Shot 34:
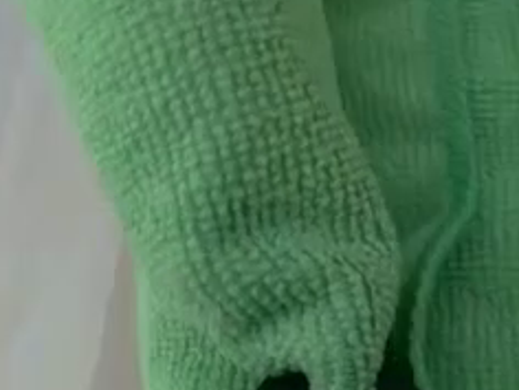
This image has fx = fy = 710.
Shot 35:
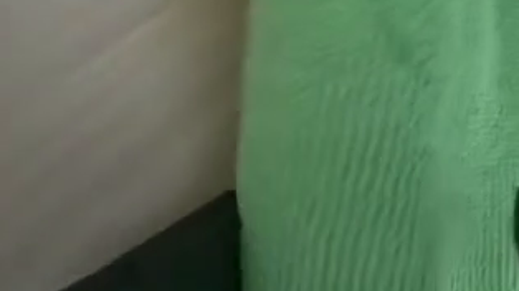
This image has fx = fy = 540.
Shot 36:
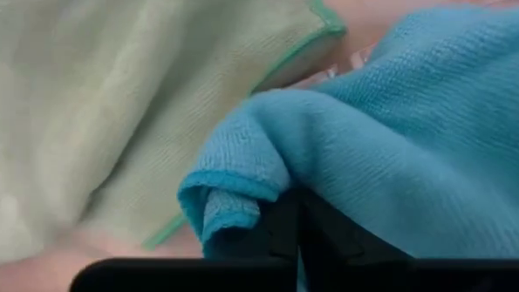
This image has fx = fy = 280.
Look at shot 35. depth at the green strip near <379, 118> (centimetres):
9.3
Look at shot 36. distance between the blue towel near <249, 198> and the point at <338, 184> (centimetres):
3.4
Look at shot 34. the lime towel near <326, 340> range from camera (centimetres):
9.0
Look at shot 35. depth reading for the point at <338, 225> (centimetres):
9.5
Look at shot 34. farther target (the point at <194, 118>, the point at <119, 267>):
point at <119, 267>
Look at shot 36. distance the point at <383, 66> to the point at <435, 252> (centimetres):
7.0
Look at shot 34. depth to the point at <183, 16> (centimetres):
10.7
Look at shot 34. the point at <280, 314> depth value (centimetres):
9.5
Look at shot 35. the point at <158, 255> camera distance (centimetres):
7.8
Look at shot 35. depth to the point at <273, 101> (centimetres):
9.3
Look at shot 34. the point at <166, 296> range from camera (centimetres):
10.1
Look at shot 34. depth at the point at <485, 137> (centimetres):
12.5
